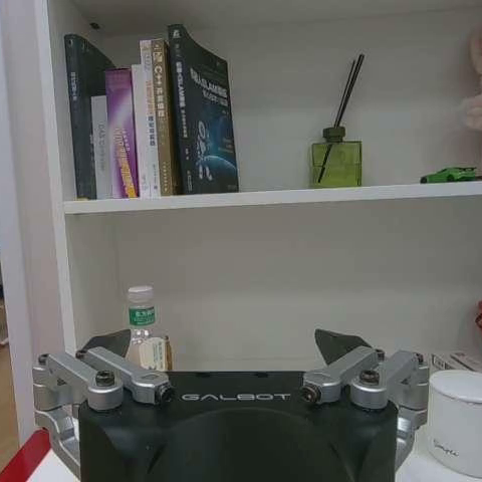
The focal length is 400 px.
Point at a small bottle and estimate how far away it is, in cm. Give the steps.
Location: (340, 171)
Endpoints: (311, 157), (360, 157)
Span in the image = 360 - 311 = 49 px
Actual span: about 9.1 cm
Distance = focal length * actual span / span in the image = 400 * 9.1 / 49 = 74.3 cm
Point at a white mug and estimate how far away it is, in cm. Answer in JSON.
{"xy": [470, 419], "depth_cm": 45.5}
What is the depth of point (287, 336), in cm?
82.8
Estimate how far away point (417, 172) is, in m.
0.769
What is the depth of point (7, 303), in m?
0.806
